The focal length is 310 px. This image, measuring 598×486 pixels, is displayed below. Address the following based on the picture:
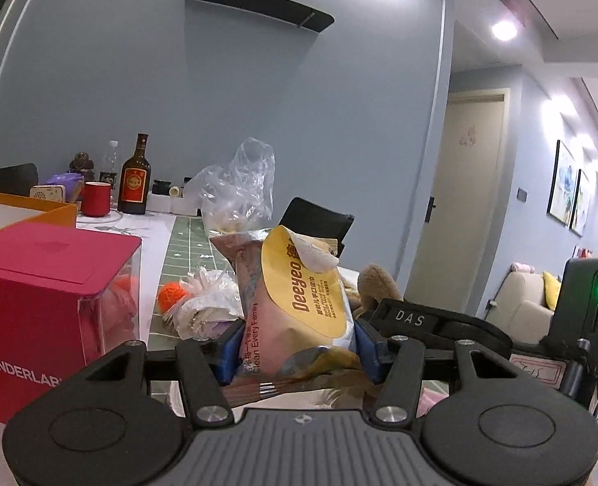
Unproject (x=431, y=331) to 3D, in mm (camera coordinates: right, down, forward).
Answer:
(70, 46, 146)

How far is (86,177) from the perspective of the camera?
0.844 metres

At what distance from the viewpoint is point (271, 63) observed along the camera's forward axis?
1041 millimetres

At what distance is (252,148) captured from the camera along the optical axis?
3.345 ft

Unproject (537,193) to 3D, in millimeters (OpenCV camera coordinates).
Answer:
(2113, -459, 2070)

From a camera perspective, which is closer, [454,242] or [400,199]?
[400,199]

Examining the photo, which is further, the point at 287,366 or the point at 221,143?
the point at 221,143

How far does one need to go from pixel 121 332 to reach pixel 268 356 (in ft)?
0.385

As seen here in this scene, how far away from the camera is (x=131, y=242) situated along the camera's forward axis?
0.665 ft

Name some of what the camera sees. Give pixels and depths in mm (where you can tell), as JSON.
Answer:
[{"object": "orange crocheted ball", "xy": [170, 299], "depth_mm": 302}, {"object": "crinkled clear plastic bag", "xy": [235, 184]}, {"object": "pink-lidded clear box", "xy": [52, 303]}]

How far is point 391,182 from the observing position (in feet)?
4.542

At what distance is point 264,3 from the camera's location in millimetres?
879

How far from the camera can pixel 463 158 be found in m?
2.390

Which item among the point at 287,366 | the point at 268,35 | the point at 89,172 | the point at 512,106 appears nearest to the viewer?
the point at 287,366

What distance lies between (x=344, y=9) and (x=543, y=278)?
2658mm

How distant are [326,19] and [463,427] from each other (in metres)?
1.263

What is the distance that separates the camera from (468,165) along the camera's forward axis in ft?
7.658

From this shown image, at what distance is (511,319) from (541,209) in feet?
3.630
